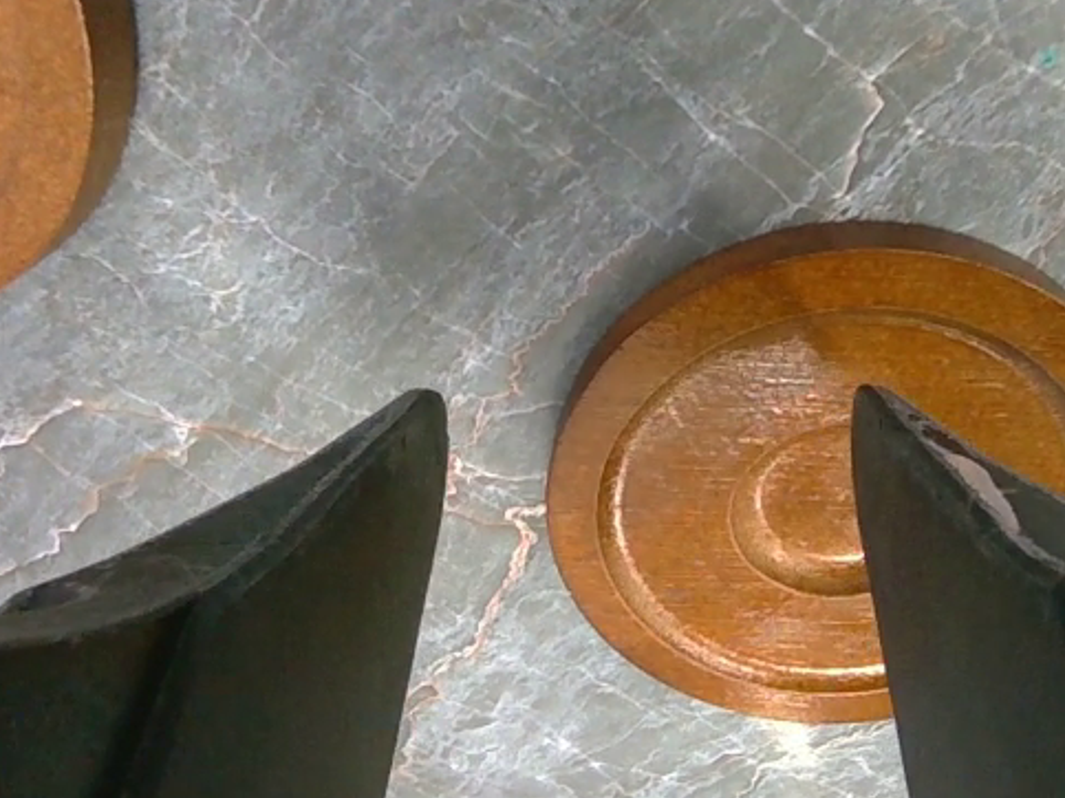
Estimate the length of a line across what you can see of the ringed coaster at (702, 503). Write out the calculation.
Actual size: about 10.6 cm
Edge pixels: (597, 627), (1062, 292)
Size in the image = sqrt((1062 - 597)^2 + (627 - 292)^2) = 573 px
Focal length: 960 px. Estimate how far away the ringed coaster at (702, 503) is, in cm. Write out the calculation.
Depth = focal length * actual size / size in the image = 960 * 10.6 / 573 = 17.8 cm
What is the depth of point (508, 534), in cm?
19.0
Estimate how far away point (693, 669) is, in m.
0.190
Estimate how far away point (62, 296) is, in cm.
16.8
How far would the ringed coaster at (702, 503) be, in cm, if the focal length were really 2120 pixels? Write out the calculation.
Depth = focal length * actual size / size in the image = 2120 * 10.6 / 573 = 39.2 cm
